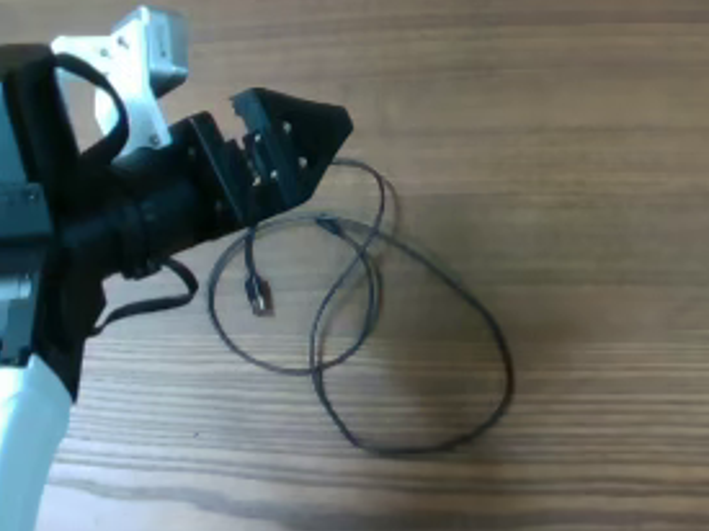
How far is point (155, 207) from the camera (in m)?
0.619
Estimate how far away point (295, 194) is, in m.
0.630
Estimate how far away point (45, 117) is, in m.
0.559
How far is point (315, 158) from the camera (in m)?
0.657
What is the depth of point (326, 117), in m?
0.676
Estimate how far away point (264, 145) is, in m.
0.623
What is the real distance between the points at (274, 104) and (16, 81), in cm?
13.8
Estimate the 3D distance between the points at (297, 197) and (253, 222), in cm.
2.8
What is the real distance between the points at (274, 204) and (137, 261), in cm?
7.8
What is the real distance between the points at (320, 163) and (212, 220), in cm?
6.7
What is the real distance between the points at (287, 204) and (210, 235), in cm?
5.3
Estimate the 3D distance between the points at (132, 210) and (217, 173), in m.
0.047
